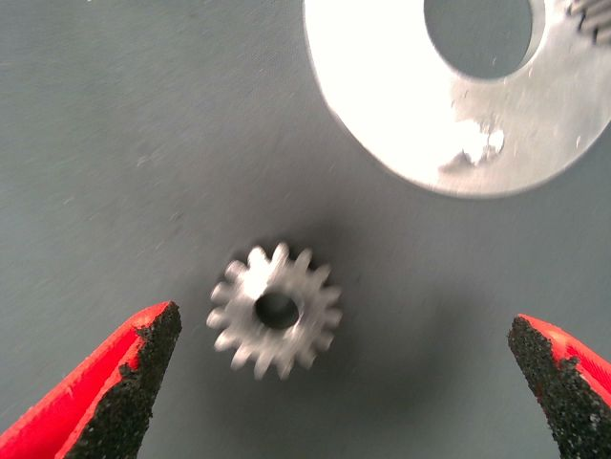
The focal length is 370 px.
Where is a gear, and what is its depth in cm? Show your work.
Position in the image: (279, 276)
Opposite edges: (253, 359), (297, 257)
Size in pixels = sqrt((297 - 253)^2 + (359 - 257)^2) = 111 px
Actual size ≈ 3.5 cm
Depth = focal length * actual size / size in pixels = 370 * 3.5 / 111 = 11.7 cm
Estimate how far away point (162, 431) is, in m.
0.139
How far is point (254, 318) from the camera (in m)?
0.118
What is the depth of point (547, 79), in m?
0.147
